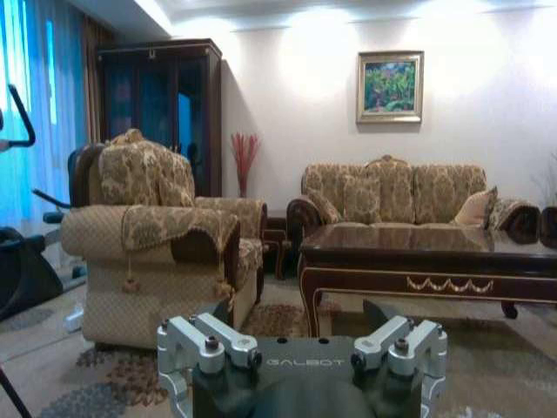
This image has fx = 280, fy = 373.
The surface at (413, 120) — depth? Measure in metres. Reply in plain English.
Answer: The surface at (413, 120) sits about 3.38m away.
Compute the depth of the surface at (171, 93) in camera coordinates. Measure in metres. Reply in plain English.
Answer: 3.43m, roughly.
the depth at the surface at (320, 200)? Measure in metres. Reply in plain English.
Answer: Estimated at 2.85m.
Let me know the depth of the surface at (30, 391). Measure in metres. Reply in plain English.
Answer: 1.34m from the camera.
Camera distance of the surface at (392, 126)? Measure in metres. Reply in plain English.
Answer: It's roughly 3.42m from the lens.
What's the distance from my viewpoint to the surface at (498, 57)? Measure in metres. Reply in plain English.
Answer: About 3.21m from the camera.
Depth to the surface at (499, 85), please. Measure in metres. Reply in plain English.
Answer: Depth: 3.23m.
